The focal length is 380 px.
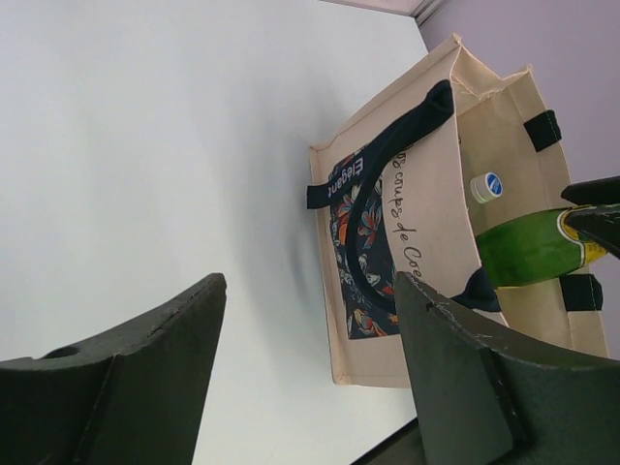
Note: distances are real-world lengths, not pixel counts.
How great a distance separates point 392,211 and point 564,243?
16.5 cm

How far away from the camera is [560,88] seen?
689 millimetres

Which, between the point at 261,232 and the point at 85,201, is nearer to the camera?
the point at 85,201

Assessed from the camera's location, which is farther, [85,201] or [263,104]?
[263,104]

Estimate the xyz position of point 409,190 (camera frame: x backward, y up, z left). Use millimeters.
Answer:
(-361, 43, -91)

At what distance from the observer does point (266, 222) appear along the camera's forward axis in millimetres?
494

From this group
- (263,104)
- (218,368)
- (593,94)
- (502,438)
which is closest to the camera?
(502,438)

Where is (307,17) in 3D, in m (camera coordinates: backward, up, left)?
(-0.644, 0.373, 0.010)

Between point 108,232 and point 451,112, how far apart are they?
35.8 centimetres

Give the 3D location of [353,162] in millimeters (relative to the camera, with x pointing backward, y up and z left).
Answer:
(-455, 88, -48)

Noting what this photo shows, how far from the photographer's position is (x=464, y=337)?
0.277 ft

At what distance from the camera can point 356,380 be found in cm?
46.1

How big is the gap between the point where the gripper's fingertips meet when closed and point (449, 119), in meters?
0.251

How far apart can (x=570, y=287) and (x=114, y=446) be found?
43.2cm

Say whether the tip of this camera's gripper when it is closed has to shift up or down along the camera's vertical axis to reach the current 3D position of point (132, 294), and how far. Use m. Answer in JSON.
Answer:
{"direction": "down", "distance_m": 0.043}

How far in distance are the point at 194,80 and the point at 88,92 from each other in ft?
0.422

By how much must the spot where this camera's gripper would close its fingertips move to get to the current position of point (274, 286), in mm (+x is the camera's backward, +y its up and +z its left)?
(-327, -46, 47)

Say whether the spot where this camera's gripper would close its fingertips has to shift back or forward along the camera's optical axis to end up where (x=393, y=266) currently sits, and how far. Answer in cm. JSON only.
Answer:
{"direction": "forward", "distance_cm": 23.1}

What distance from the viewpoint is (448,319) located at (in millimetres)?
96

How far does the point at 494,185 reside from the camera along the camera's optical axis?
42.0 cm

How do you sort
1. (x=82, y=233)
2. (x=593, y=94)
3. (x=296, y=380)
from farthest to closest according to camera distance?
(x=593, y=94)
(x=296, y=380)
(x=82, y=233)

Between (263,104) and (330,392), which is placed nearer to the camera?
(330,392)

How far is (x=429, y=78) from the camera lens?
38.1 centimetres

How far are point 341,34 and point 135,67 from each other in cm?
38.0

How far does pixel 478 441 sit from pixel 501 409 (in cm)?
1.6

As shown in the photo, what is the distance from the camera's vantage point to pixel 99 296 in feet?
1.232

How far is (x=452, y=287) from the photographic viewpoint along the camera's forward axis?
31.9cm
